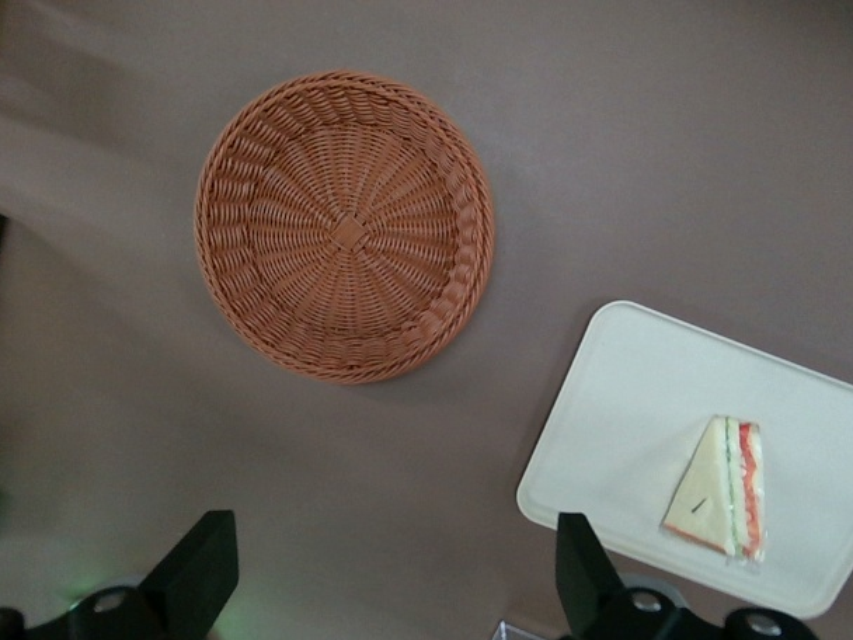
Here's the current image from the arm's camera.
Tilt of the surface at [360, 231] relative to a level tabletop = 6°
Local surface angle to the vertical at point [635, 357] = 89°
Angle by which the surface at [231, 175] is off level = 57°
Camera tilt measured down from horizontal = 80°
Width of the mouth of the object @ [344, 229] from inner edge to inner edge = 10.8 inches
